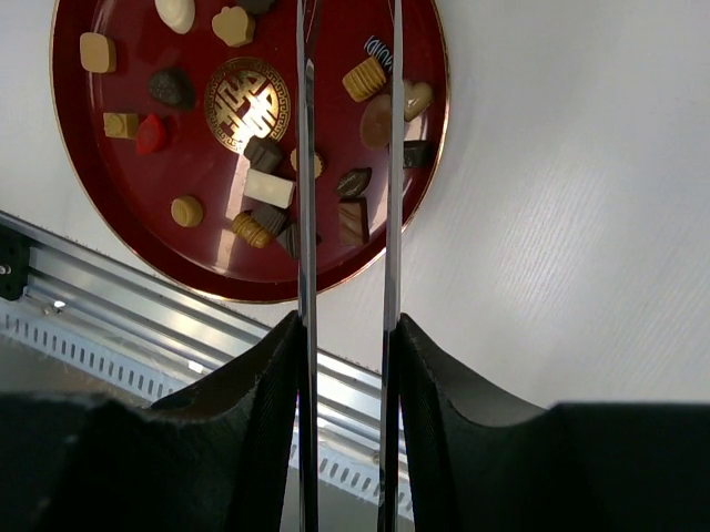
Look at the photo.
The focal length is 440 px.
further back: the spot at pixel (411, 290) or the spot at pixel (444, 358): the spot at pixel (411, 290)
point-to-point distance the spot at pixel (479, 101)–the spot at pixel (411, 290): 14.8 centimetres
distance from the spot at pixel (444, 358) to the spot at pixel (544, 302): 25.8 centimetres
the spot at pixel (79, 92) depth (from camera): 34.1 centimetres
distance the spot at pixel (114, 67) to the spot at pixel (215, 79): 8.4 centimetres
